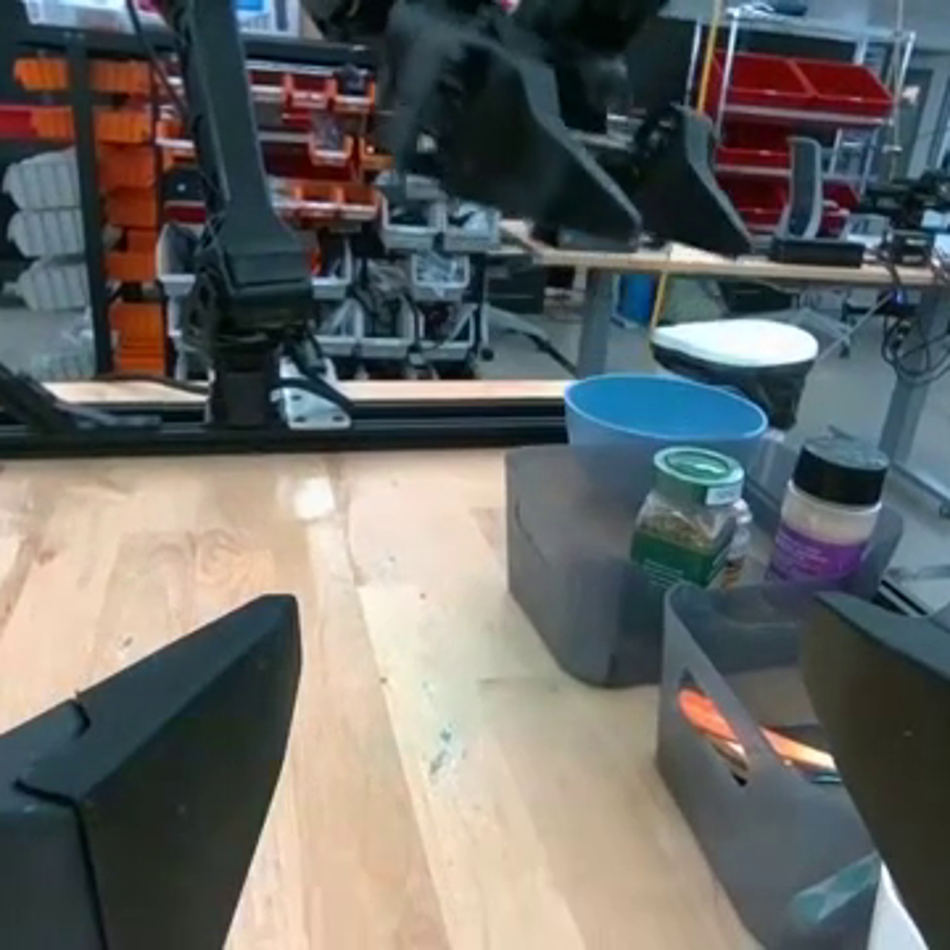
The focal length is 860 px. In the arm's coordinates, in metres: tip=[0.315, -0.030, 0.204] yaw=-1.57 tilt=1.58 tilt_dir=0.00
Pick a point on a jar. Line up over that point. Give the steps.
Jar: pixel (832, 505)
Spot straight below the gripper: below the picture
Offset right in the picture ≈ 0.184 m
Offset up in the picture ≈ 0.311 m
Picture right, in the arm's axes = (cos(yaw), sin(yaw)) = (cos(-1.57), sin(-1.57)) = (0.001, -1.000)
Picture up, in the arm's axes = (-sin(yaw), cos(yaw)) = (1.000, 0.001)
Move = offset right · picture right + offset up · picture up = 0.184 · (0.001, -1.000) + 0.311 · (1.000, 0.001) = (0.311, -0.184) m
Target = tip + move = (0.315, -0.030) + (0.311, -0.184) = (0.626, -0.214) m
Distance to move = √(0.311² + (-0.184)²) = 0.361 m
Lined up to begin with (within 0.02 m)? 0.361 ≥ 0.02, so no
